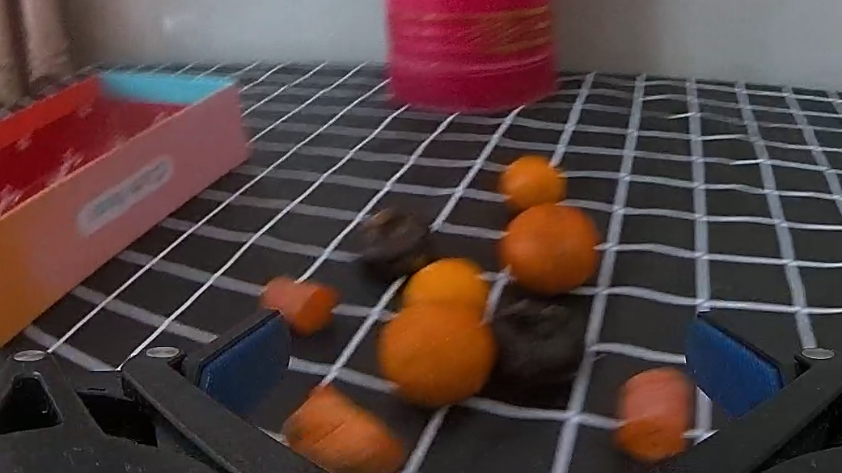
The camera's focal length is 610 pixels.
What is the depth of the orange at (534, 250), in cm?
25.8
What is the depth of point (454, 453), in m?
0.178
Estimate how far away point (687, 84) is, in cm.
51.3
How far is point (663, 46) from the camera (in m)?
0.540
